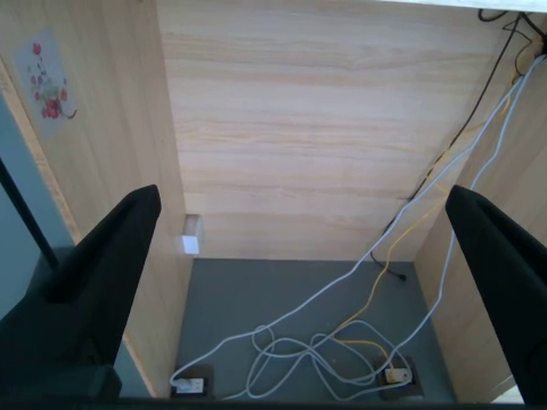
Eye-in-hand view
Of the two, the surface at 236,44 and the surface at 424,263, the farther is the surface at 424,263.
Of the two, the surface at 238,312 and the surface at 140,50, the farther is the surface at 238,312.
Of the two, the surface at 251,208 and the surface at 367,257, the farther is the surface at 367,257.
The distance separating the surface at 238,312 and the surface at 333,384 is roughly 12.1 inches.
